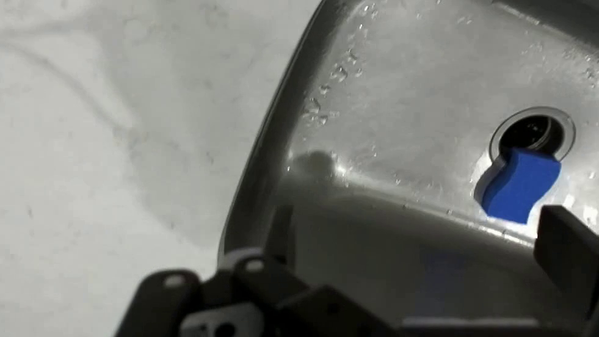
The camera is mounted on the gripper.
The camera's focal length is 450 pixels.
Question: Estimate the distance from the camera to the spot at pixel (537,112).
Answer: 60 centimeters.

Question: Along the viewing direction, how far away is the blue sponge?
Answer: 65 centimeters.

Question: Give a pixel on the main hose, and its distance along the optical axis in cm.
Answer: Not in frame.

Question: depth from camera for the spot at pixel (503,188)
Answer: 65 centimeters.

